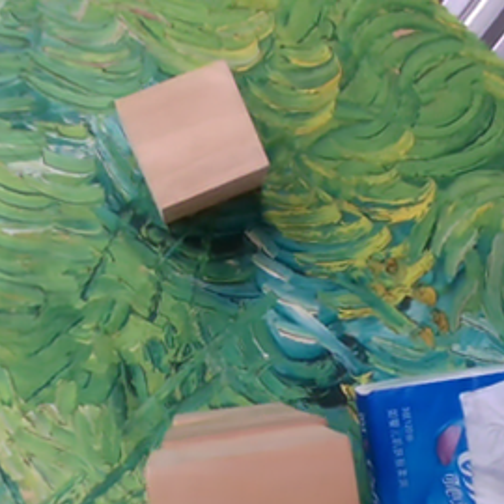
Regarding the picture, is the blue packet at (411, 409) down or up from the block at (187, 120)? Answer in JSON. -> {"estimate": "down"}
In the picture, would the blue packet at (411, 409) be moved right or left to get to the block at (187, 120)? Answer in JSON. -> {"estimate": "left"}
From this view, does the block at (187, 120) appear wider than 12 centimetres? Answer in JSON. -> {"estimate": false}
